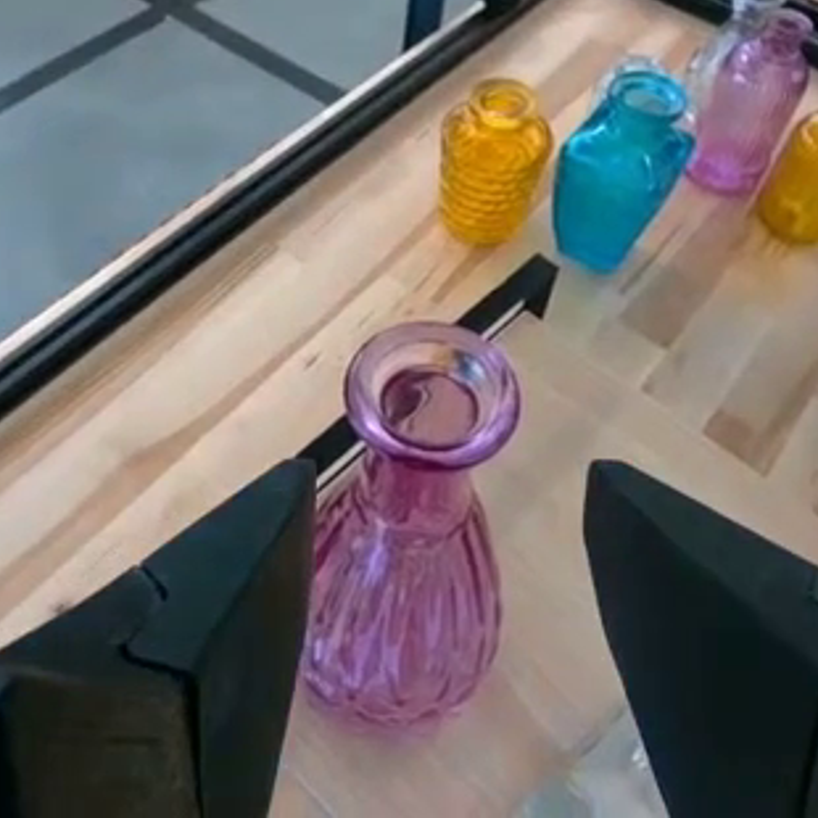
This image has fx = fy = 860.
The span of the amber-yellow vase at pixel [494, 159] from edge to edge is 6.6 cm.
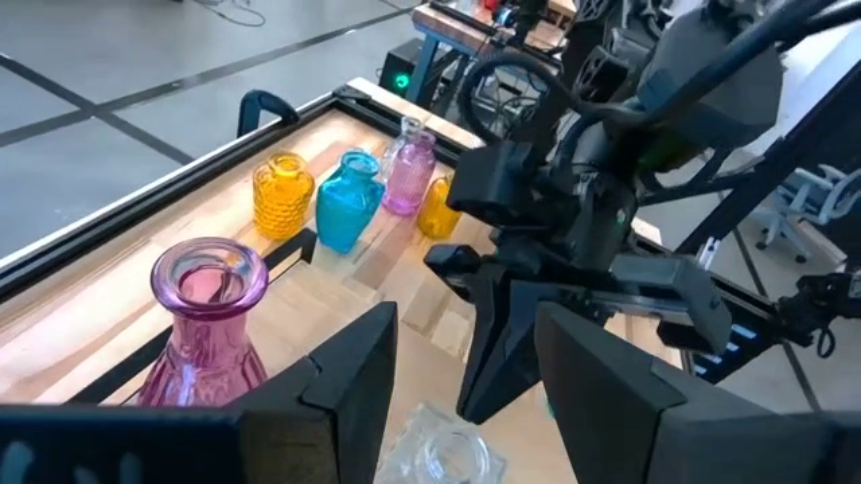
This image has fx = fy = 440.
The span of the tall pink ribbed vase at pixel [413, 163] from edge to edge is 5.7 cm.
